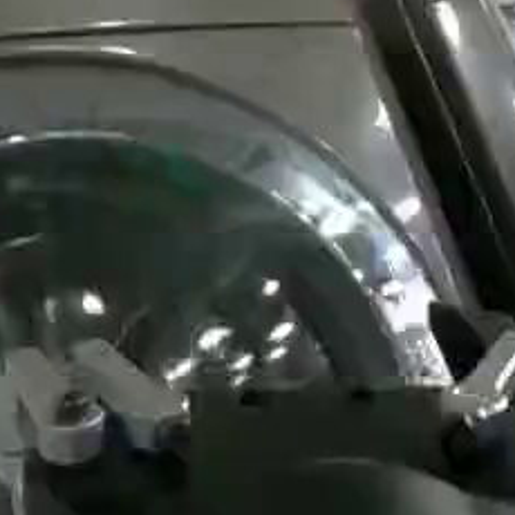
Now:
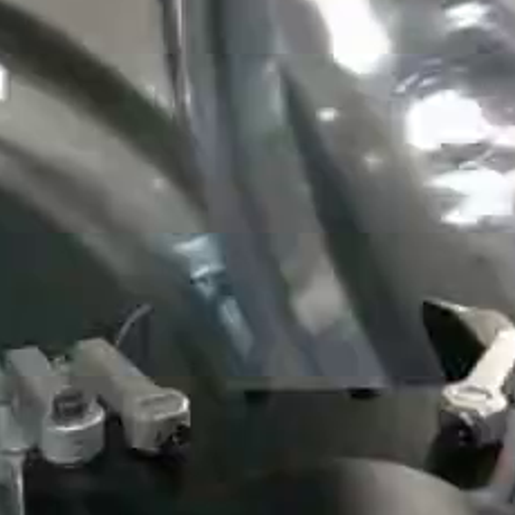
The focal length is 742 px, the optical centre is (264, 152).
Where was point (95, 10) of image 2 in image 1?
[297, 90]
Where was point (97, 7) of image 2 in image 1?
[299, 87]
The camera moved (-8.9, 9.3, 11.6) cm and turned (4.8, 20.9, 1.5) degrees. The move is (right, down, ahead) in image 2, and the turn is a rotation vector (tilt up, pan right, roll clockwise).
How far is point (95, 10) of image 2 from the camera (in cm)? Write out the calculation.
Same point in image 1: (297, 90)
Lens distortion: small
With the camera's turn undone = (297, 90) rotated by (-4.8, -20.9, -1.5) degrees = (17, 154)
Disparity in y = 154 - 10 = 144 px
Pixels from centre = 154 - 152 = 2 px
Depth = (focal length · move down - pixels from centre · move ahead) / disparity = (742 · 9.3 - 2 · 11.6) / 144 = (6900.6 - 23.2) / 144 = 6877.4 / 144 = 47.8 cm
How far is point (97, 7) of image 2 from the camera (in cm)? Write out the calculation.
Same point in image 1: (299, 87)
Lens distortion: small
With the camera's turn undone = (299, 87) rotated by (-4.8, -20.9, -1.5) degrees = (19, 151)
Disparity in y = 151 - 7 = 144 px
Pixels from centre = 151 - 152 = -1 px
Depth = (focal length · move down - pixels from centre · move ahead) / disparity = (742 · 9.3 - (-1) · 11.6) / 144 = (6900.6 - (-11.6)) / 144 = 6912.2 / 144 = 48.0 cm
